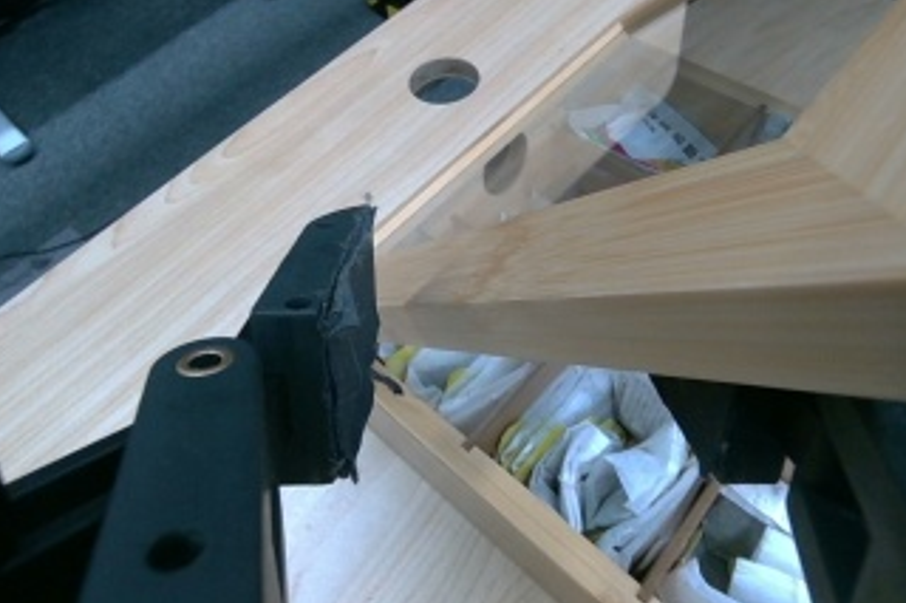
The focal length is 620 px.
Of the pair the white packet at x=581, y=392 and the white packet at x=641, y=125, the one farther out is the white packet at x=641, y=125.
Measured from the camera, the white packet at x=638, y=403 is 24 cm away.
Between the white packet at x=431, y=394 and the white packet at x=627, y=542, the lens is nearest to the white packet at x=627, y=542.
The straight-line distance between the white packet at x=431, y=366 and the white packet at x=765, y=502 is 13 cm.
